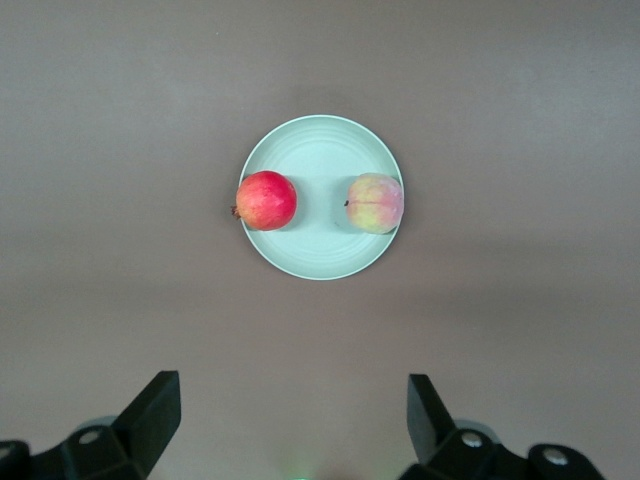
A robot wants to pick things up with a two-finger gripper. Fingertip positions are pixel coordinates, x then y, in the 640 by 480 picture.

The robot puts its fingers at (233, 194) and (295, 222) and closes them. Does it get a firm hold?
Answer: Yes

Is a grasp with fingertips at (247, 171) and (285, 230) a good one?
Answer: Yes

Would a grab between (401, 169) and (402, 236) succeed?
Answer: No

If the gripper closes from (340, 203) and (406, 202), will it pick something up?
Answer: Yes

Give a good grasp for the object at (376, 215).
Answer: [[347, 223], [403, 182]]

